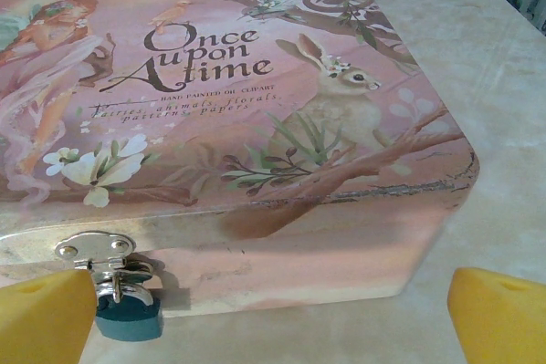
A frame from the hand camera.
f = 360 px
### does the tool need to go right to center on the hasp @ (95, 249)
no

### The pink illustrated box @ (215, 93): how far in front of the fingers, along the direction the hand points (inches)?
2.8 in more.

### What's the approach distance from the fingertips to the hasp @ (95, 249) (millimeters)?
About 17 mm.

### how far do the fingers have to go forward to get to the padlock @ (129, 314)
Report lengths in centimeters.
Approximately 2.4 cm.

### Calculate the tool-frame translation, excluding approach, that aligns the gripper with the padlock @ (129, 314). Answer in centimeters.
To line the gripper up with the padlock @ (129, 314) in its own frame, it should move 5.3 cm left and 3.9 cm down.

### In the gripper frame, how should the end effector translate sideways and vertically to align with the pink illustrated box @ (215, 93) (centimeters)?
The gripper should go 2.2 cm left and 3.0 cm up.

